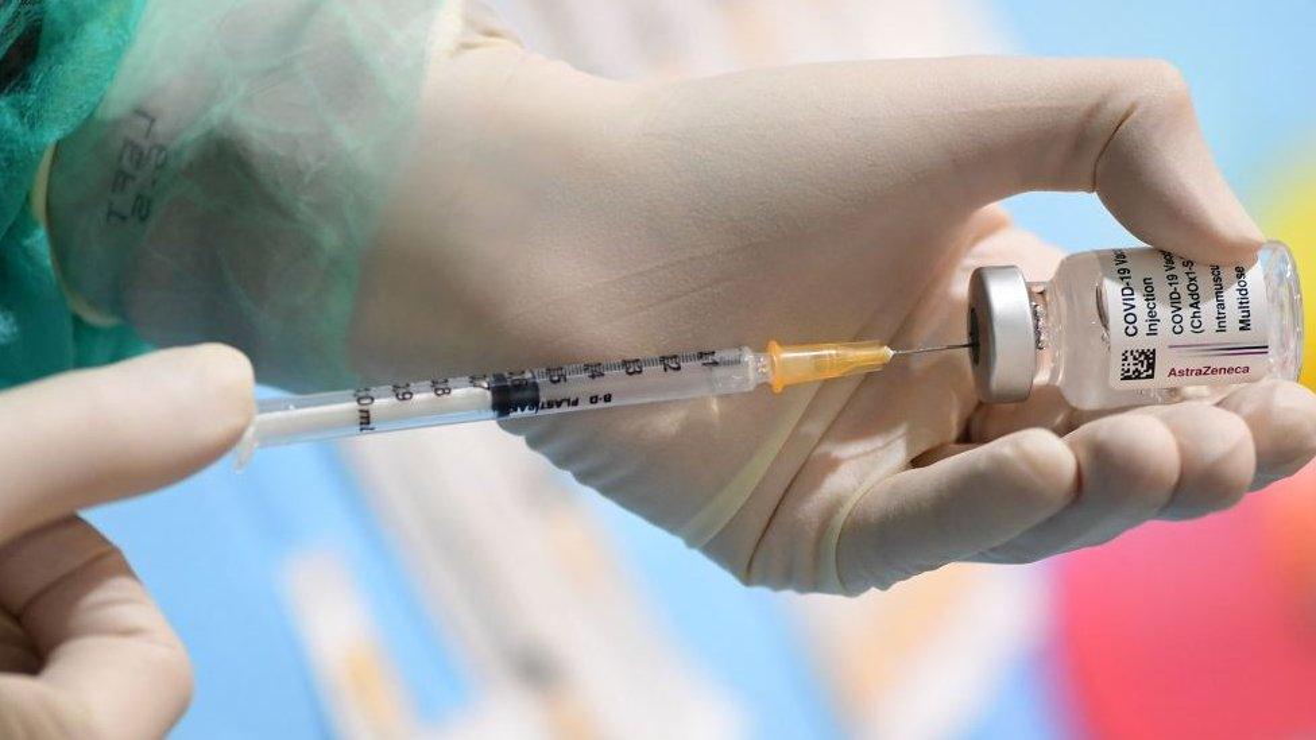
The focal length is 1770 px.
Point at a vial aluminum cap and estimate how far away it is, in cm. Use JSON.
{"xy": [1002, 334], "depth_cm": 24.3}
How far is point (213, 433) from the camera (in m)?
0.214
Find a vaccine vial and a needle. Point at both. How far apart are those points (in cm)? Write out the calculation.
Vaccine vial: pixel (1137, 328), depth ~ 23.8 cm
Needle: pixel (933, 349), depth ~ 25.6 cm
Difference in the image plane ~ 2.5 cm
Depth difference = 25.6 - 23.8 = 1.8 cm
Total distance = sqrt(difference in the image plane**2 + depth difference**2) = sqrt(2.5**2 + 1.8**2) = 3.1 cm
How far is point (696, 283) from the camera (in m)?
0.263
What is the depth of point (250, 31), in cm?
25.8
